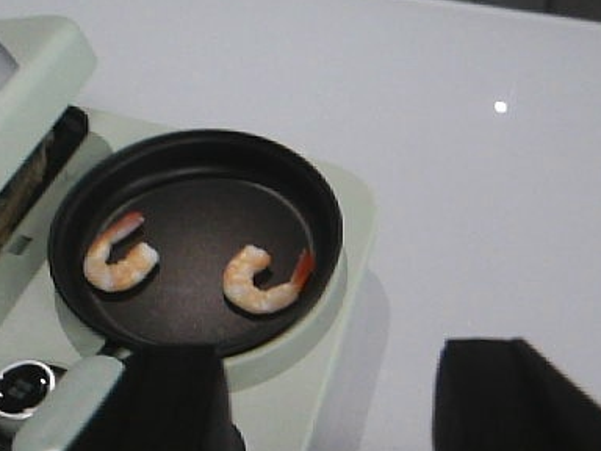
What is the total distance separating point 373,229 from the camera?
1.537ft

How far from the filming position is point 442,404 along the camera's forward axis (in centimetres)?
10.5

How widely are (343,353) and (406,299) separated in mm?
58

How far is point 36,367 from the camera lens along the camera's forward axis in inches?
14.81

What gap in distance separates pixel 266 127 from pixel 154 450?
538mm

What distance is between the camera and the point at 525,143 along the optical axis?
60.8cm

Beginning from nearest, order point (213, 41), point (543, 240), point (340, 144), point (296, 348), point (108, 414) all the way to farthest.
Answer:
point (108, 414)
point (296, 348)
point (543, 240)
point (340, 144)
point (213, 41)

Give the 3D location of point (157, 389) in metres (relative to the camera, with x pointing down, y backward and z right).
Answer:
(0.021, -0.100, -0.018)

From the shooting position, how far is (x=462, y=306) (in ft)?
1.65

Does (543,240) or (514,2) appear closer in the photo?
(543,240)

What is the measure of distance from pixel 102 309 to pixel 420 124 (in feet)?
1.02

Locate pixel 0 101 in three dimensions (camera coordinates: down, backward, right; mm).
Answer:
(-67, -414, -160)

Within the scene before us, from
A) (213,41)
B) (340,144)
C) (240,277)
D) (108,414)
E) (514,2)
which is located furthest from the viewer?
(514,2)

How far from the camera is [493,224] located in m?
0.55

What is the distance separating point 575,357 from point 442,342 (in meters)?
0.08

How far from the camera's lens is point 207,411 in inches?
3.75

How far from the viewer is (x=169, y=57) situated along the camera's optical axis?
0.68 m

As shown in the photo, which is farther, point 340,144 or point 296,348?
point 340,144

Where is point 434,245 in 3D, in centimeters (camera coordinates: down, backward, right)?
(1.4, -53.6, 9.3)

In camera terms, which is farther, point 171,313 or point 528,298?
point 528,298

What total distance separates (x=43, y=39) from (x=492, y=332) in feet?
1.07

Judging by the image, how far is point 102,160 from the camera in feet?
1.54

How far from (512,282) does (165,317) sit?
23.4 cm
